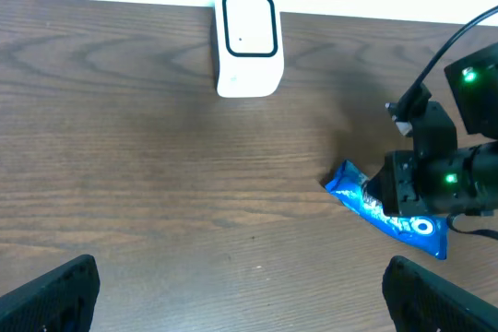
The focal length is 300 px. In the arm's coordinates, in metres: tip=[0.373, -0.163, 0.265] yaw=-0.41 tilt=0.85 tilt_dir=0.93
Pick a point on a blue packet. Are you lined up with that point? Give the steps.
Blue packet: at (420, 231)
Going straight down, the gripper lands at: (176, 278)
Gap right in the image ≈ 0.307 m
Gap up in the image ≈ 0.063 m
Image right, in the arm's axes = (cos(yaw), sin(yaw)) = (cos(-0.41), sin(-0.41)) = (0.917, -0.399)
Image up, in the arm's axes = (-sin(yaw), cos(yaw)) = (0.399, 0.917)
Move = gap right · image right + gap up · image up = 0.307 · (0.917, -0.399) + 0.063 · (0.399, 0.917) = (0.307, -0.065) m
Target = tip + move = (0.373, -0.163) + (0.307, -0.065) = (0.680, -0.228) m
Length of the move = √(0.307² + (-0.065)²) = 0.314 m
Lined up (within 0.02 m)? 0.314 ≥ 0.02, so no
